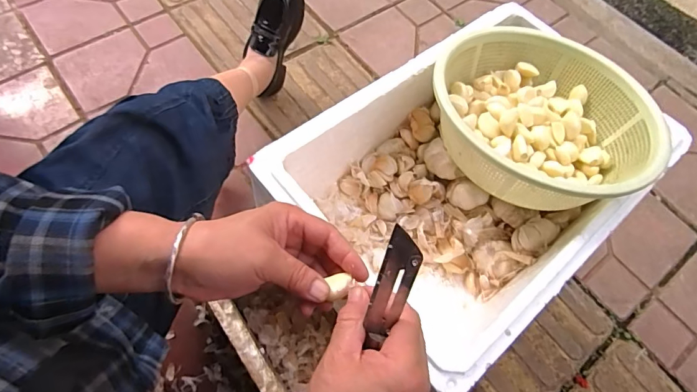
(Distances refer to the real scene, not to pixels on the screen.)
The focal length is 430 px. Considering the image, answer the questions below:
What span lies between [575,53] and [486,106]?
138 mm

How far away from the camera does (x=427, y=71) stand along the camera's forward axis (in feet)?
1.670

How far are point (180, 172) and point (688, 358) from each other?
94.9 cm

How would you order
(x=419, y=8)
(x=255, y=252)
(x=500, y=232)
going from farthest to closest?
(x=419, y=8)
(x=500, y=232)
(x=255, y=252)

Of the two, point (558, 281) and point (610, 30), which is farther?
point (610, 30)

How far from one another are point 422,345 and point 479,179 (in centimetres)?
25.1

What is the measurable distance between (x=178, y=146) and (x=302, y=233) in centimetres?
33.0

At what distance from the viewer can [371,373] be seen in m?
0.260

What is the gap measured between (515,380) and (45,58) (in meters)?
1.237

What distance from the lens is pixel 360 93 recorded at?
0.486 meters

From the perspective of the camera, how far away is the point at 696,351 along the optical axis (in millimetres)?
808

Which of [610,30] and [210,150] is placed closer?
[210,150]

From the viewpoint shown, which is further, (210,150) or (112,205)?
(210,150)

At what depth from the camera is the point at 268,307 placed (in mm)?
692

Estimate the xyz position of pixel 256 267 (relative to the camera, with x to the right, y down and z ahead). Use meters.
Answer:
(-0.062, 0.047, 0.286)

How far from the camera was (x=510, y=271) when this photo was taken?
1.732 ft

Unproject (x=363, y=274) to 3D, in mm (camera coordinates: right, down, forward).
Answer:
(11, 58, 315)

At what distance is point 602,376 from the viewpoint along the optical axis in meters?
0.772

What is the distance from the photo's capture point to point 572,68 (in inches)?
21.62

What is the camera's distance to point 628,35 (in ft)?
3.859

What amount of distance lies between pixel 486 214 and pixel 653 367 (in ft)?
1.773

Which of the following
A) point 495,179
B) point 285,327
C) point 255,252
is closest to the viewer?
point 255,252

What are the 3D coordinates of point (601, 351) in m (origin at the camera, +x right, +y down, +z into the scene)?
(0.469, 0.288, 0.796)
